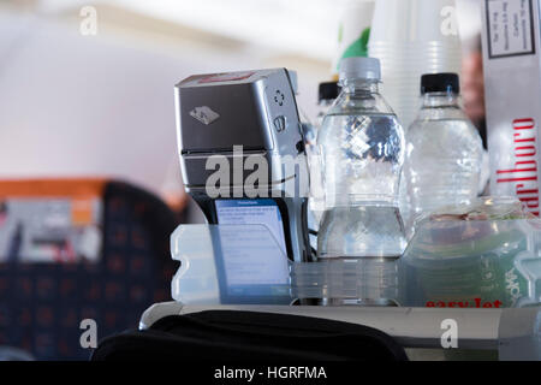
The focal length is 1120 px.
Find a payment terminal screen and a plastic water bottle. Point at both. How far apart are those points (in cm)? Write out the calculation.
Payment terminal screen: pixel (255, 248), depth ≈ 81.1 cm
Plastic water bottle: pixel (361, 178), depth ≈ 89.0 cm
Offset in the image plane ≈ 9.7 cm
Depth offset = 89.0 - 81.1 = 7.9 cm
Total distance = √(offset in the image plane² + depth offset²) = √(9.7² + 7.9²) = 12.5 cm
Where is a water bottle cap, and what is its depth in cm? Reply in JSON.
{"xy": [360, 69], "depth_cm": 81.7}
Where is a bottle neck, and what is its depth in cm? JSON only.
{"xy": [440, 100], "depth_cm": 89.5}
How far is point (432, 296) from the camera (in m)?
0.768
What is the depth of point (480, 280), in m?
0.753
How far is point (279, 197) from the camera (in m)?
0.791
